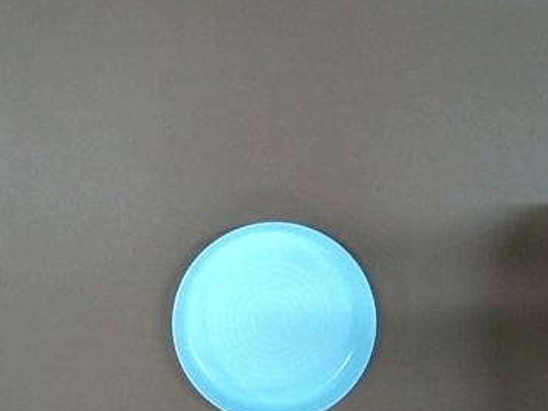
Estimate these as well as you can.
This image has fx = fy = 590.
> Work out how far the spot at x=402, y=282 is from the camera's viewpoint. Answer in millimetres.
563
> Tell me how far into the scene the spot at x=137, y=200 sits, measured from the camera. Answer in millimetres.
545
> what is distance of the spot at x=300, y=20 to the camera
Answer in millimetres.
558
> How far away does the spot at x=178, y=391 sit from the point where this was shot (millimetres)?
546
